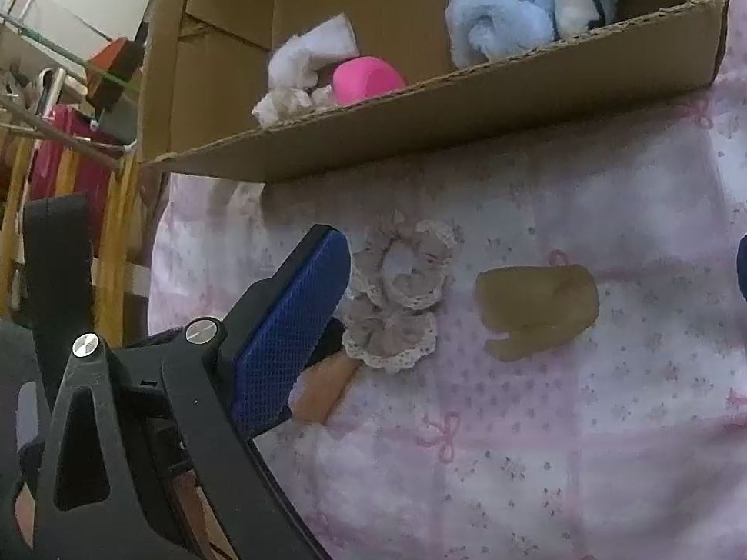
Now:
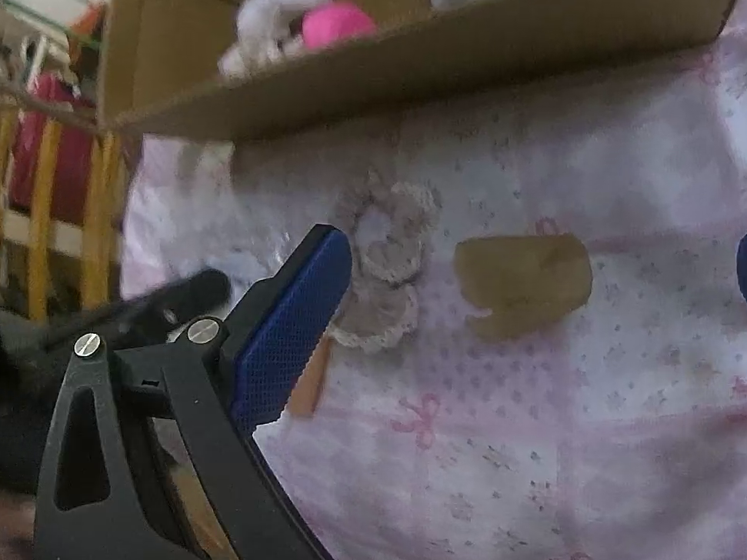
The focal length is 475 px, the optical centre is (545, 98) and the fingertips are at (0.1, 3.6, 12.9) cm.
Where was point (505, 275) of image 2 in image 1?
[521, 301]
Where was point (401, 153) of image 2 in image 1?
[424, 194]
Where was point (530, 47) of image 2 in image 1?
[541, 99]
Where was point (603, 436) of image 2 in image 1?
[610, 446]
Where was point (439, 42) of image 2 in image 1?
[459, 96]
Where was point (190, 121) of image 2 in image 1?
[225, 163]
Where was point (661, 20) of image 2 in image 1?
[658, 73]
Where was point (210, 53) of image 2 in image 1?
[244, 100]
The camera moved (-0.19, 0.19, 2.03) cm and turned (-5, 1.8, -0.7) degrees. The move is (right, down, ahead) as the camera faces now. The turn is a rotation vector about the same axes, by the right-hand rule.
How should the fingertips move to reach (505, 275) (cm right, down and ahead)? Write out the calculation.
Match in image 1: (521, 301)
Lens distortion: too large to triangulate
Depth by eye ≈ 16.0 cm
Right of the camera ≈ -1.4 cm
Down from the camera ≈ 6.3 cm
From the fingertips = (right, down, depth) - fingertips = (-1.4, 6.3, 16.0) - (0.1, 3.6, 12.9) = (-1.5, 2.7, 3.1) cm
Between the fingers? no
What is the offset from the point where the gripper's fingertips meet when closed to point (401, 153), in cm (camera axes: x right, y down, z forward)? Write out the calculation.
Match in image 1: (424, 194)
Lens distortion: small
Corrected for the turn = (424, 194) rotated by (5, -1.8, 0.7) degrees = (409, 151)
Disparity in x = 409 - 401 = 8 px, too small to triangulate
Depth by eye ≈ 19.0 cm
Right of the camera ≈ -6.0 cm
Down from the camera ≈ 2.3 cm
From the fingertips = (right, down, depth) - fingertips = (-6.0, 2.3, 19.0) - (0.1, 3.6, 12.9) = (-6.1, -1.3, 6.1) cm
Between the fingers? no
